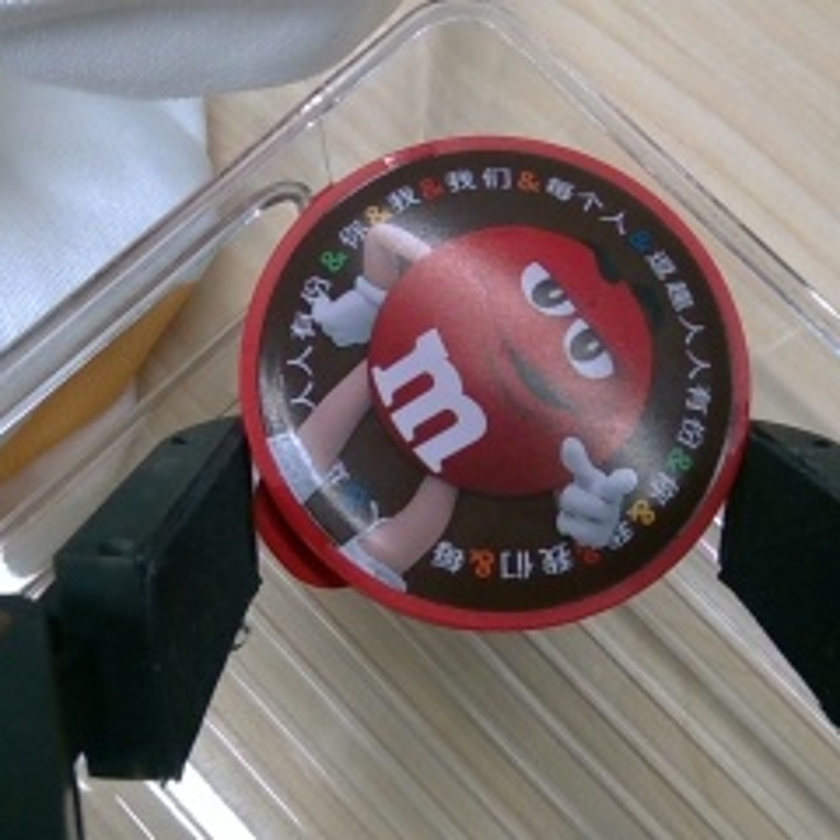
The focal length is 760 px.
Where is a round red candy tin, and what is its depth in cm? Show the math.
Location: (495, 386)
Edge pixels: (243, 383), (747, 383)
Size in the image = 747 - 243 = 504 px
Real size ~ 5.6 cm
Depth = focal length * real size / size in the image = 760 * 5.6 / 504 = 8.4 cm
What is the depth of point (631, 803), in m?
0.16
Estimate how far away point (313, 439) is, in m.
0.08
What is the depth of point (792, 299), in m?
0.19
